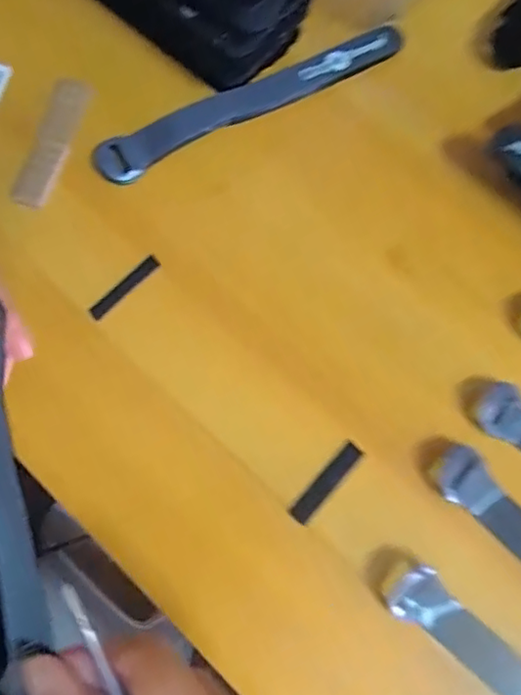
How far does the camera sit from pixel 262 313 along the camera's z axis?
1.033 feet

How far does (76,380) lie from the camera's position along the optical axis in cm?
29.4

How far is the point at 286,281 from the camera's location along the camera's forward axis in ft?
1.046

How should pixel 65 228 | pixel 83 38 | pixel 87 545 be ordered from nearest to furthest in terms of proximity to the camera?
pixel 87 545, pixel 65 228, pixel 83 38

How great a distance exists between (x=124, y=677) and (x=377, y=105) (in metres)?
0.320

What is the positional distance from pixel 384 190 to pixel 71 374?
203mm

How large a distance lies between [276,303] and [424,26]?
20.4cm

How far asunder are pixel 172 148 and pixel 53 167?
0.230 ft

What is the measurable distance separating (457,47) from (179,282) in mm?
229

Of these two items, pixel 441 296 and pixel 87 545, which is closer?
pixel 87 545

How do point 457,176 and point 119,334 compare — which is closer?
point 119,334

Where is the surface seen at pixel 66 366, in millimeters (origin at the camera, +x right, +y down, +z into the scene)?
(-101, 10, 295)

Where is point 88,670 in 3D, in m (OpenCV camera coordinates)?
(-0.061, 0.113, 0.205)

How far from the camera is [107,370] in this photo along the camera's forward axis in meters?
0.299

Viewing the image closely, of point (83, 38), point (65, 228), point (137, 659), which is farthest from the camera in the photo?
point (83, 38)

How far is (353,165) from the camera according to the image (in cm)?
33.7

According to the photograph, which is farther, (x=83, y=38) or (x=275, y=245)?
(x=83, y=38)

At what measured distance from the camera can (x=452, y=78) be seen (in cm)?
35.7

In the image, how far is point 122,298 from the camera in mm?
311

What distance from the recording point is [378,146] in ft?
1.117

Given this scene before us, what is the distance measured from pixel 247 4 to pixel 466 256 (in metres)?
0.178

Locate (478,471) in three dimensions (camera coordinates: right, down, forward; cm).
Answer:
(10.2, 5.8, 28.9)

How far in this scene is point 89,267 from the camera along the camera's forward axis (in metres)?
0.311
